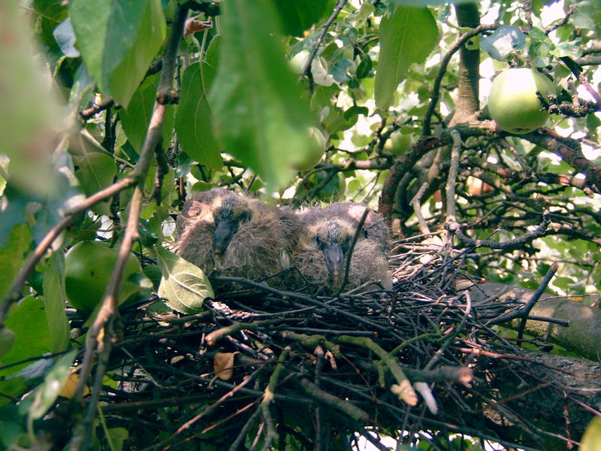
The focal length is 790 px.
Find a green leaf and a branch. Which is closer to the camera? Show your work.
Green leaf: pixel (199, 110), depth ≈ 57.3 cm
Branch: pixel (444, 68), depth ≈ 78.9 cm
Depths: 57.3 < 78.9
Closer to the camera: green leaf
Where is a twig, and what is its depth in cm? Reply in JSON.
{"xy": [452, 183], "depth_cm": 73.3}
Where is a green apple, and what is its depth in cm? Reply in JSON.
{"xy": [97, 274], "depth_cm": 55.0}
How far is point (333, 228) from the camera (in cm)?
77.7
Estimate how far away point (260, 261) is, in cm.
74.2
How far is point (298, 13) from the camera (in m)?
0.403
